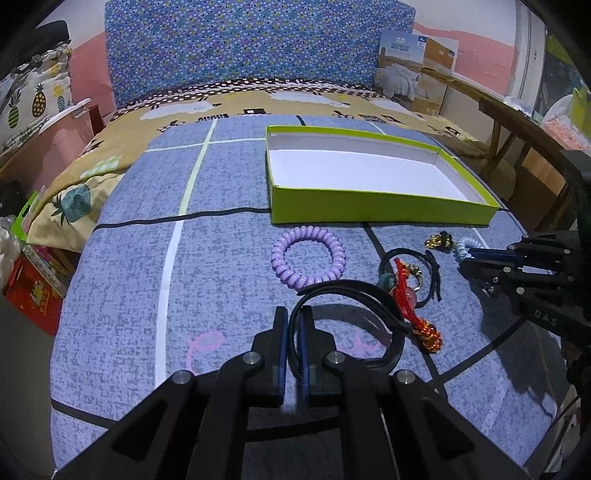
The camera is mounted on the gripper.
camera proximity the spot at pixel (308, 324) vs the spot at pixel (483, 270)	the spot at pixel (308, 324)
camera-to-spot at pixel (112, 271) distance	13.4cm
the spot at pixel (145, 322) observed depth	11.5cm
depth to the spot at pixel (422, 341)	11.4cm
